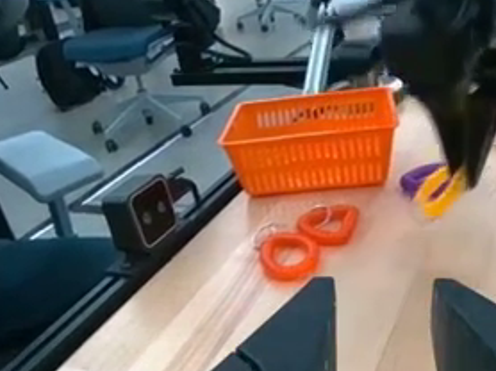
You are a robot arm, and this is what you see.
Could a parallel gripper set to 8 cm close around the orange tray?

nope

